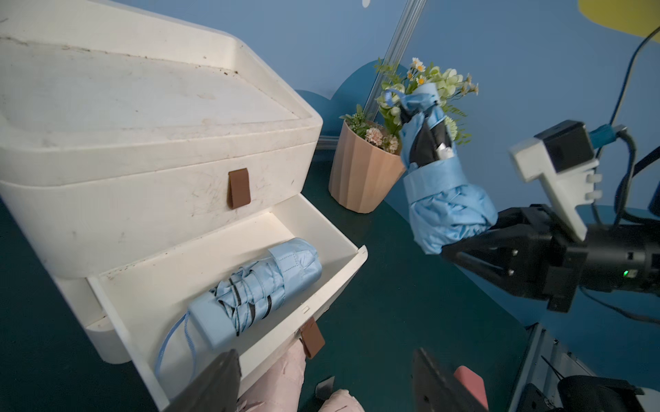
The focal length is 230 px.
Is the pulled-out bottom drawer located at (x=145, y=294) on the left or right of the gripper as seen in the photo? Answer in JSON. Answer: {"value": "left"}
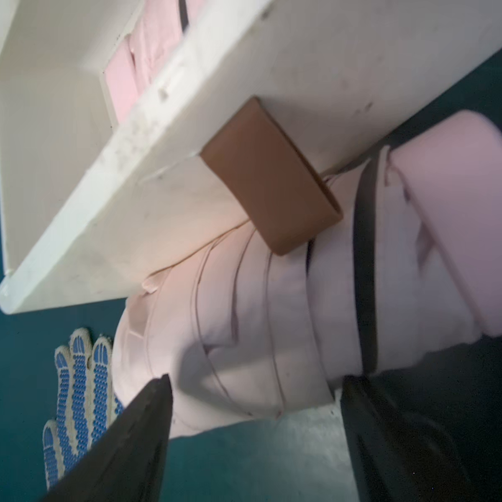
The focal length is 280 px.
Is the blue-dotted work glove on the left or right of the gripper as seen in the photo? Answer in JSON. Answer: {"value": "left"}
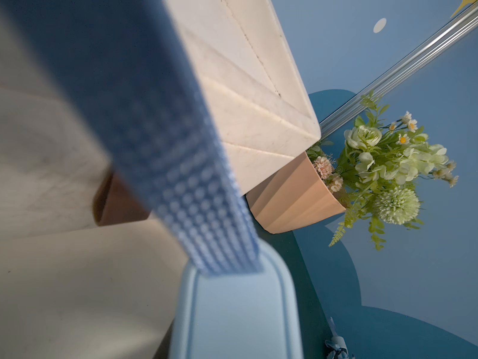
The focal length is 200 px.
Is the flower pot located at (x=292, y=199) on the left or right of the gripper as seen in the photo? Answer in JSON. Answer: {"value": "right"}
